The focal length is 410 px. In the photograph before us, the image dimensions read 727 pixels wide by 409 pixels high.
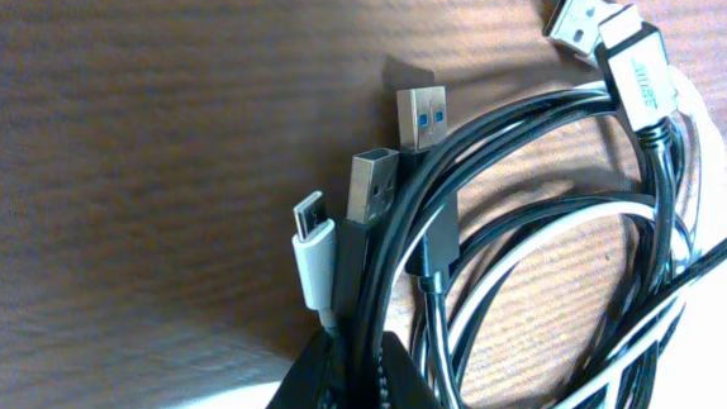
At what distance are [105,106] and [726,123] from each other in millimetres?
193

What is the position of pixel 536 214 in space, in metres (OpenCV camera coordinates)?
(0.045, 0.003, 0.109)

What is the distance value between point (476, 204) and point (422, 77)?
0.035 m

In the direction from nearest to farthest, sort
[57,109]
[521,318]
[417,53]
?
[57,109]
[417,53]
[521,318]

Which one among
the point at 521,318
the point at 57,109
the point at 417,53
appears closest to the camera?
the point at 57,109

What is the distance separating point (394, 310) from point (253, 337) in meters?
0.032

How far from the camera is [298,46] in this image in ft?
0.250

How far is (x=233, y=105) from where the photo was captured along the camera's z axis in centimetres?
7.4

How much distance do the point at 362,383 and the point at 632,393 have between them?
0.113 meters

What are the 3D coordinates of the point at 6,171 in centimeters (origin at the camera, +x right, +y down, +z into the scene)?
(-5.5, -0.5, 6.1)

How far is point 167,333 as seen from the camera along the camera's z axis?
0.079m

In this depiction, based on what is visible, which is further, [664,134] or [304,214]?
[664,134]

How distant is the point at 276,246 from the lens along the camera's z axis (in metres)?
0.084

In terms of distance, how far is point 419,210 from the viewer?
0.083 meters

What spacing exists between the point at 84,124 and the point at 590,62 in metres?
0.117

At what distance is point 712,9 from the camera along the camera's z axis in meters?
0.130

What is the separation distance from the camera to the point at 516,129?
9.6 cm

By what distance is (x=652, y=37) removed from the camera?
0.090 meters

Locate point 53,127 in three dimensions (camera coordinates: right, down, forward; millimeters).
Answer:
(-48, -12, 63)

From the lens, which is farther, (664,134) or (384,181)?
(664,134)

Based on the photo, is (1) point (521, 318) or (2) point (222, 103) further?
(1) point (521, 318)

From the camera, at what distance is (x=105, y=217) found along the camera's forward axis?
0.226 feet

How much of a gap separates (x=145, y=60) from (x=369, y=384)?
0.069 metres
